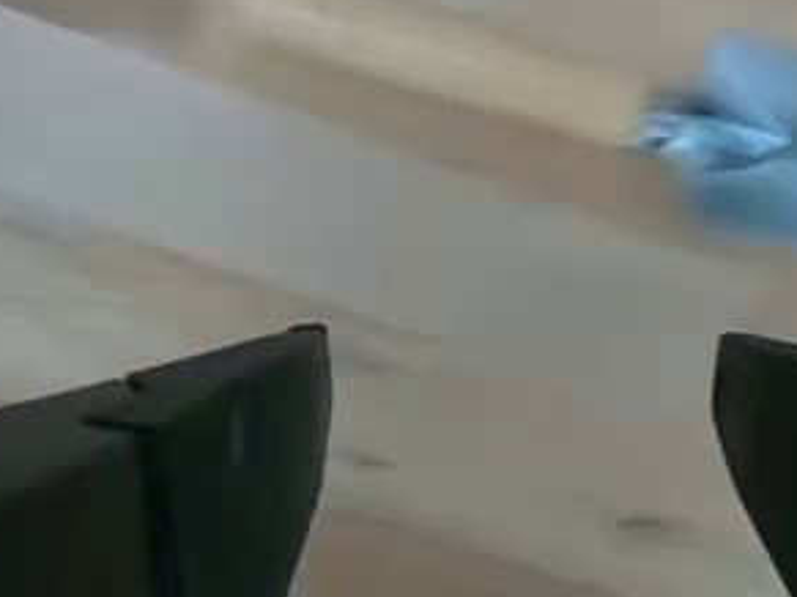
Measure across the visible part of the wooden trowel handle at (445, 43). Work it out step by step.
Actual span ≈ 1.9 cm
Opposite edges: (431, 90), (454, 14)
Span in the image = √((454 - 431)² + (90 - 14)²) = 79 px
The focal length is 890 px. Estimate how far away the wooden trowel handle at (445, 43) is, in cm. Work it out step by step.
Depth = focal length · actual span / span in the image = 890 · 1.9 / 79 = 21.4 cm
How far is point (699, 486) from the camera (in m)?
0.232
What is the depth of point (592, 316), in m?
0.223
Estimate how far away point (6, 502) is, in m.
0.046
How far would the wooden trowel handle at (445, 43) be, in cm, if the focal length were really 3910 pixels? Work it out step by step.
Depth = focal length · actual span / span in the image = 3910 · 1.9 / 79 = 94.0 cm
